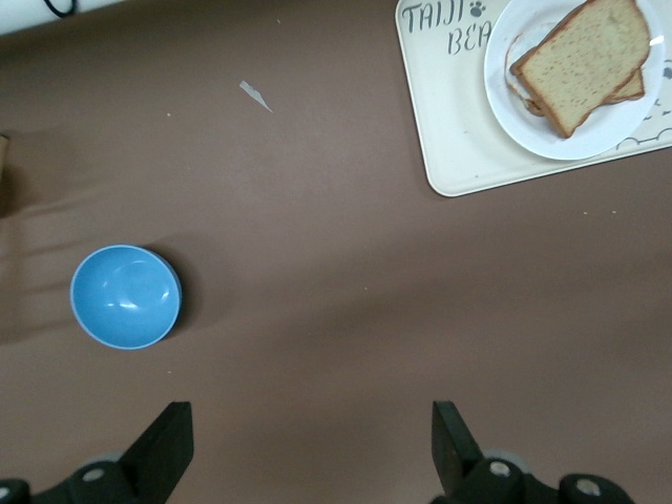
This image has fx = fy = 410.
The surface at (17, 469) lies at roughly 23.2 inches from the camera.
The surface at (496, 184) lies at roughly 21.5 inches from the camera.
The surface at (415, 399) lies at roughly 23.1 inches from the camera.
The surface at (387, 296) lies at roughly 22.3 inches from the camera.
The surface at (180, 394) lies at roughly 22.8 inches from the camera.
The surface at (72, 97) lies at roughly 20.5 inches from the camera.
